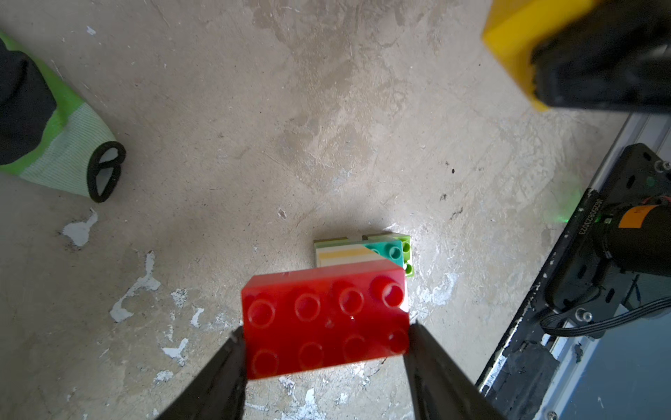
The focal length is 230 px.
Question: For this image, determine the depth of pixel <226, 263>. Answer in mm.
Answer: 212

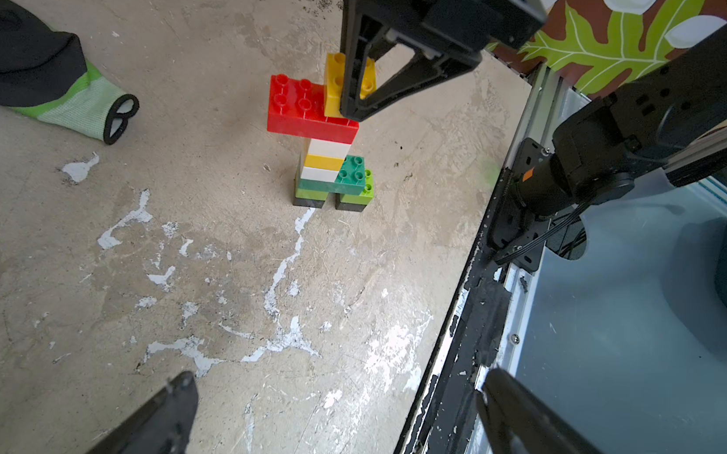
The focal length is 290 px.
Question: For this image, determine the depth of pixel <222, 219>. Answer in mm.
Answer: 287

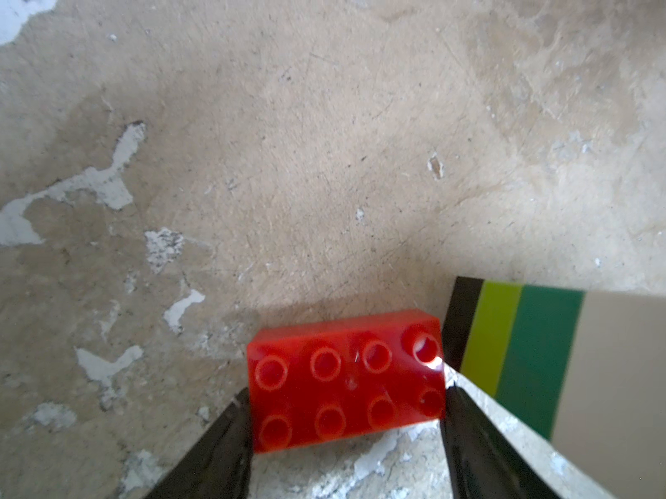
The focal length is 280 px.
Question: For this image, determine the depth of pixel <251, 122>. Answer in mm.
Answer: 113

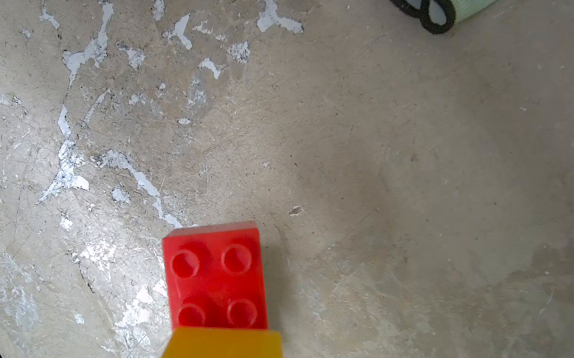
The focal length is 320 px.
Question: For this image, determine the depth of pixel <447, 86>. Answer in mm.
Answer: 255

